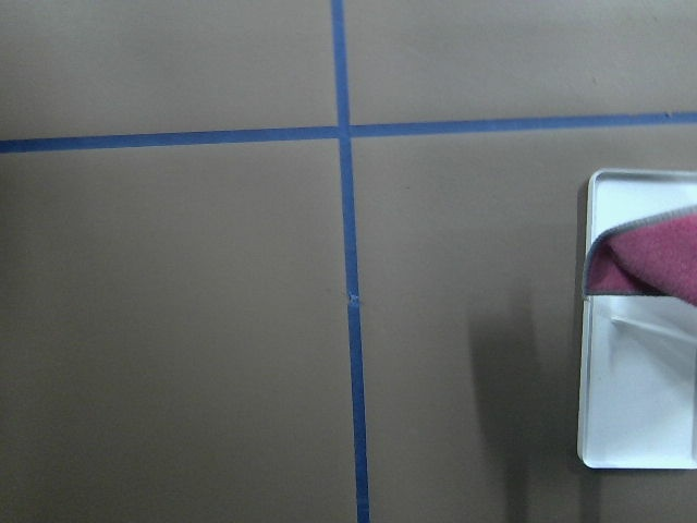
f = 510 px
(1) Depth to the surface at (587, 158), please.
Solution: 424 mm
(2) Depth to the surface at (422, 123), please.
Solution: 419 mm
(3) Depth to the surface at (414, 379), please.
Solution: 425 mm
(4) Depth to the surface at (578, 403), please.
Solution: 429 mm
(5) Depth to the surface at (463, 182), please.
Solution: 422 mm
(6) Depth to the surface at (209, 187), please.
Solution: 415 mm
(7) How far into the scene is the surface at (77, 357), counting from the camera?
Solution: 416 mm
